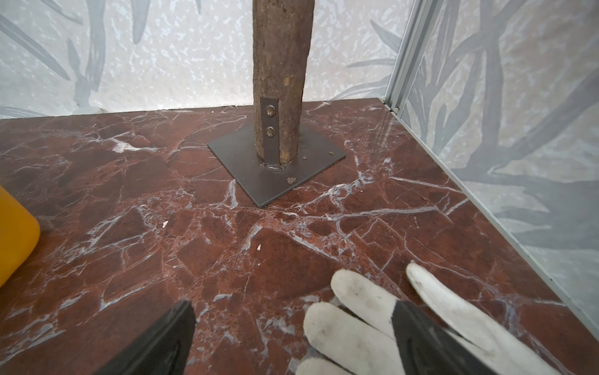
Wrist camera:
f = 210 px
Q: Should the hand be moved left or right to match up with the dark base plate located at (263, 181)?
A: Left
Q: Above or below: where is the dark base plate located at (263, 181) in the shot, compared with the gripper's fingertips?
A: Above
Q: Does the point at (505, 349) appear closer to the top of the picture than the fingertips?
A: No
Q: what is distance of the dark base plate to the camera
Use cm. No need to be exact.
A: 26 cm
